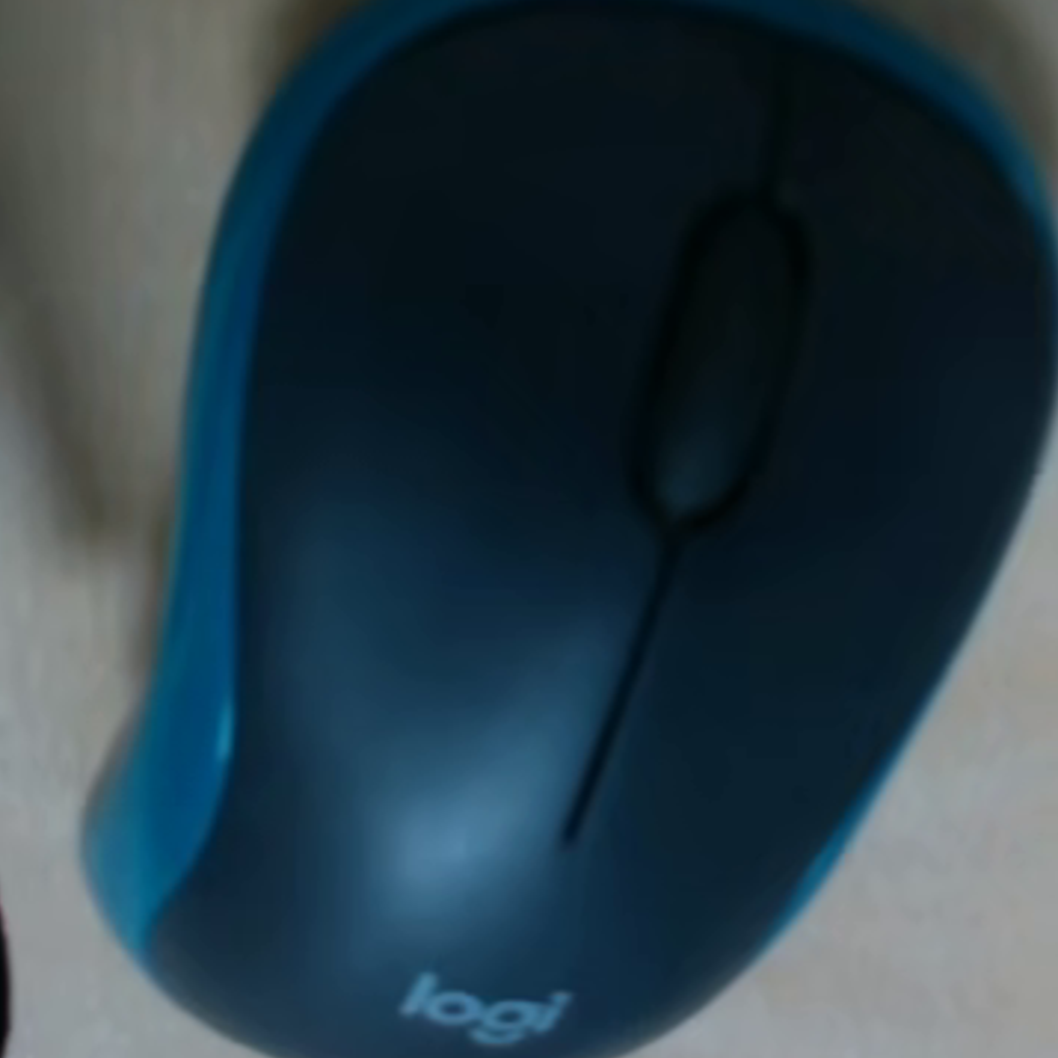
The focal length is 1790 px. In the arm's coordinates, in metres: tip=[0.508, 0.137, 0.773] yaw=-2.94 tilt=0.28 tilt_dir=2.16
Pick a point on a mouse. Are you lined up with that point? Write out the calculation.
Mouse: pixel (626, 374)
Going straight down, the gripper lands at: (720, 876)
Error right in the image ≈ -0.006 m
Error up in the image ≈ 0.038 m
Image right, in the arm's axes = (cos(yaw), sin(yaw)) = (cos(-2.94), sin(-2.94)) = (-0.980, -0.200)
Image up, in the arm's axes = (-sin(yaw), cos(yaw)) = (0.200, -0.980)
Move = error right × image right + error up × image up = -0.006 × (-0.980, -0.200) + 0.038 × (0.200, -0.980) = (0.013, -0.036) m
New position = tip + move = (0.508, 0.137) + (0.013, -0.036) = (0.521, 0.101) m
Distance to move = √(0.013² + (-0.036)²) = 0.038 m
Lined up (within 0.02 m)? 0.038 ≥ 0.02, so no
